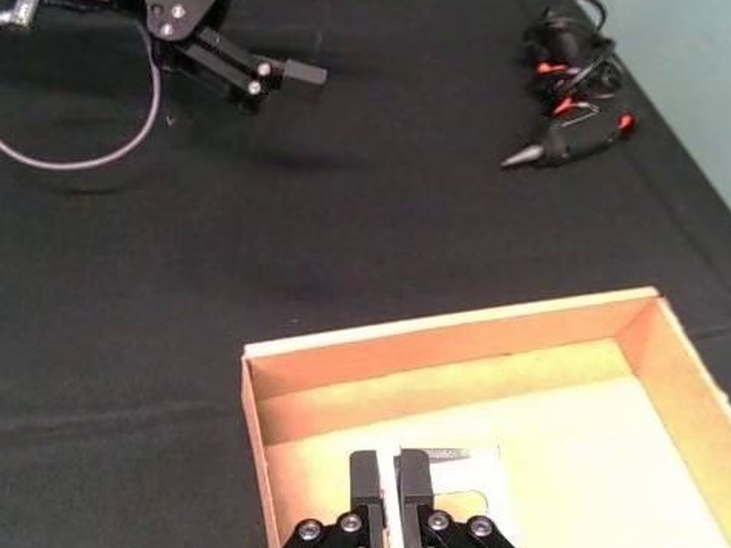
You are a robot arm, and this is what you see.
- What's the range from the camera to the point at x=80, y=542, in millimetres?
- About 220 millimetres.
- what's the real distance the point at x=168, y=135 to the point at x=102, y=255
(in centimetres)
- Close to 9.0 centimetres.
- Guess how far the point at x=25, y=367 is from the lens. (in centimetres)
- It's 25.1 centimetres away.
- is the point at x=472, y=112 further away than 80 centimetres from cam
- nope
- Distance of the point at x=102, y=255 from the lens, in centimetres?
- 29.0 centimetres or so.
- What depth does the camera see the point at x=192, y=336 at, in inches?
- Around 10.9 inches.
